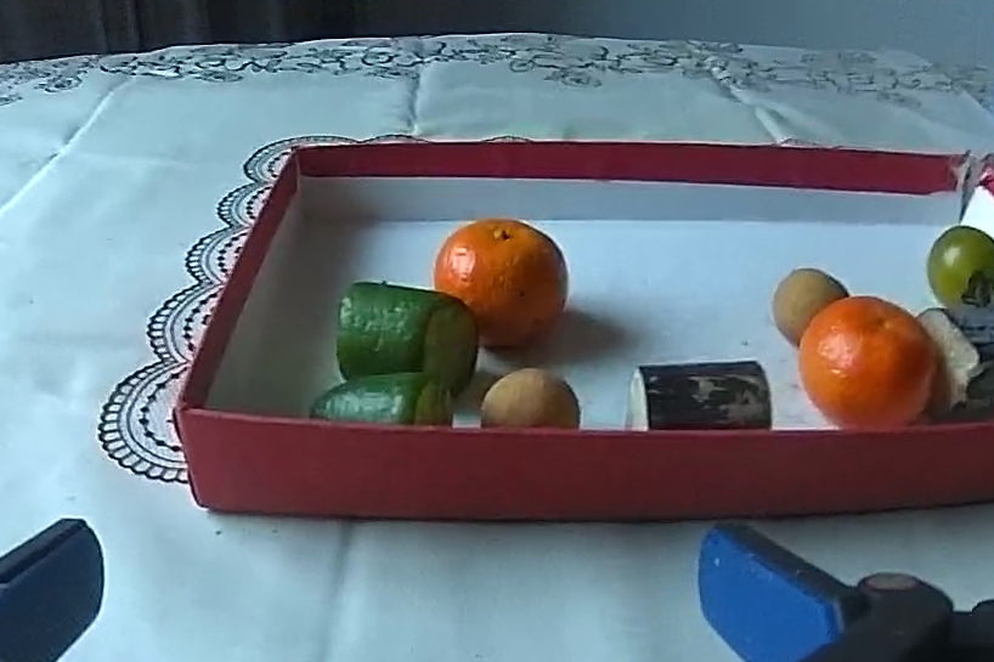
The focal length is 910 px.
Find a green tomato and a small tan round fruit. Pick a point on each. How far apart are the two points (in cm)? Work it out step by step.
Green tomato: pixel (964, 264), depth ≈ 29.6 cm
Small tan round fruit: pixel (532, 395), depth ≈ 24.0 cm
Difference across the image ≈ 18.3 cm
Depth difference = 29.6 - 24.0 = 5.6 cm
Straight-line distance = sqrt(difference across the image^2 + depth difference^2) = sqrt(18.3^2 + 5.6^2) = 19.1 cm
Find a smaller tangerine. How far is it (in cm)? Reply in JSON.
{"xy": [863, 351], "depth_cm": 24.3}
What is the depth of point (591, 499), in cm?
22.3
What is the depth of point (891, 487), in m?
0.216
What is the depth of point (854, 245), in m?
0.356
